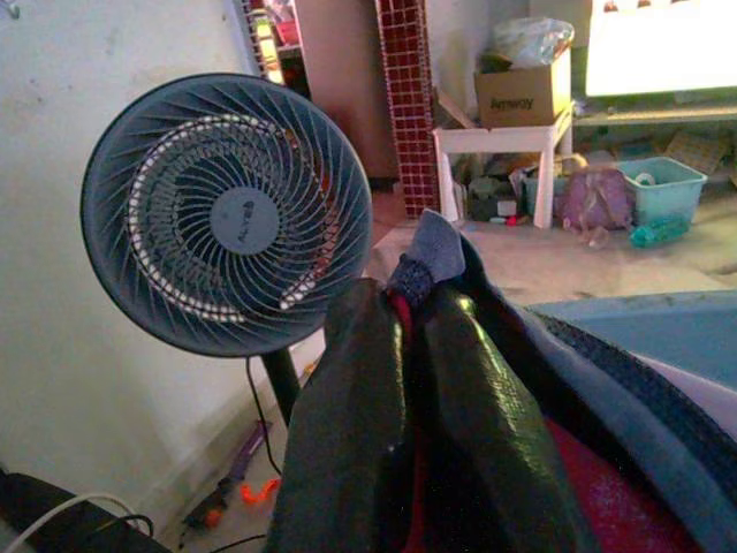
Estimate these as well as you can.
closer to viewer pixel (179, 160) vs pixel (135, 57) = Pixel (179, 160).
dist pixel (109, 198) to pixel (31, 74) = 41.8 centimeters.
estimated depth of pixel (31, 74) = 66.7 centimeters.
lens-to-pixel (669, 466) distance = 7.5 centimeters.
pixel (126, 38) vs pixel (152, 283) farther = Pixel (126, 38).
